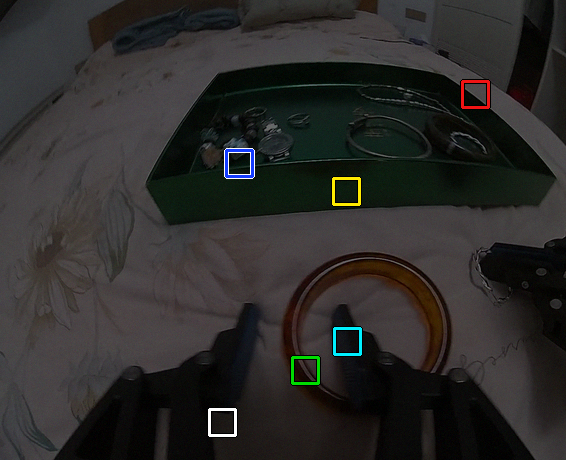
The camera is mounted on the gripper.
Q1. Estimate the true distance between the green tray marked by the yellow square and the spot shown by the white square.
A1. 12.3 cm.

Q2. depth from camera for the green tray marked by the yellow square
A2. 12.7 cm.

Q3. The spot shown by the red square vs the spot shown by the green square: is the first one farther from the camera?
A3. Yes.

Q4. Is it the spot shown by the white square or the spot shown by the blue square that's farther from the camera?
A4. The spot shown by the blue square.

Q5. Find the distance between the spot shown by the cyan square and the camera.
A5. 8.2 cm.

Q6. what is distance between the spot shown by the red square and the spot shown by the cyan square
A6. 48.0 cm.

